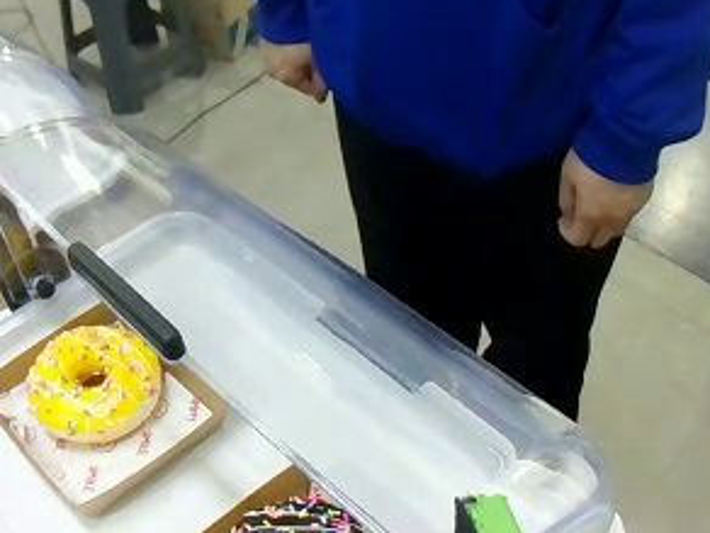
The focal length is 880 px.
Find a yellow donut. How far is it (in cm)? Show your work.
Position in the image: (96, 380)
Edges: (27, 385), (161, 385)
Size in the image = 161 - 27 = 134 px
Physical size: about 9.6 cm
Depth = focal length * physical size / size in the image = 880 * 9.6 / 134 = 63.0 cm
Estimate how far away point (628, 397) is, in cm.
151.4
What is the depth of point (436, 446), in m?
0.424
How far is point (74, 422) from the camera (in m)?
0.578
